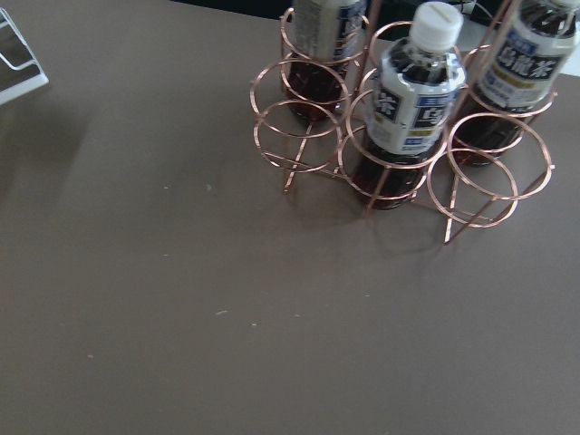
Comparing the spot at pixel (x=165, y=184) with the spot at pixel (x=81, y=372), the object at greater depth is the spot at pixel (x=165, y=184).
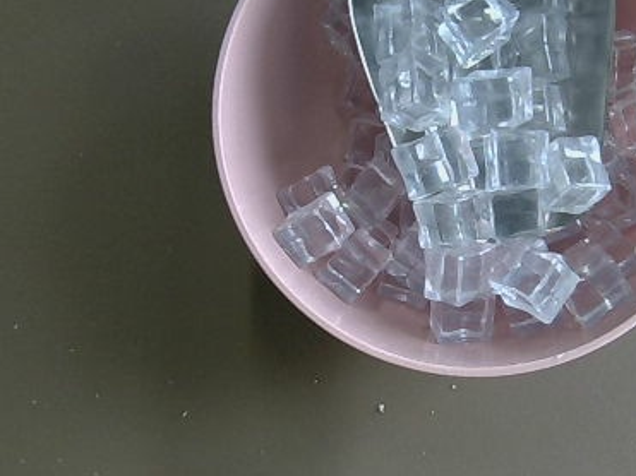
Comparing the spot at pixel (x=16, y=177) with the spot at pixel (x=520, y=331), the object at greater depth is the spot at pixel (x=16, y=177).
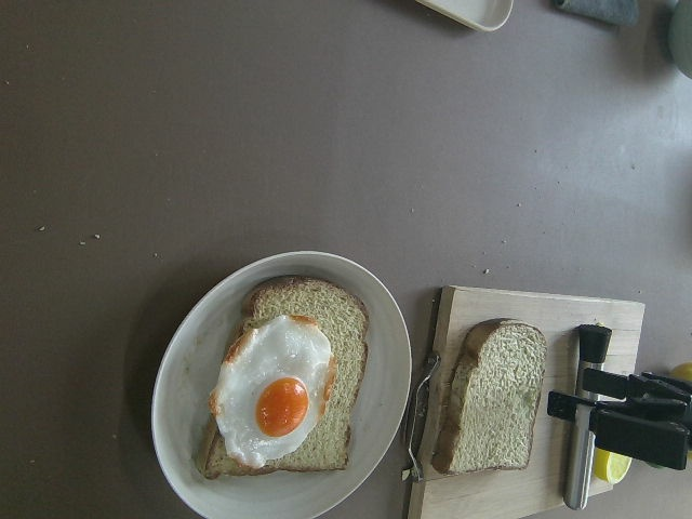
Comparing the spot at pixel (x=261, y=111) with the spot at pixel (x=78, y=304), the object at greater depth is the spot at pixel (x=261, y=111).
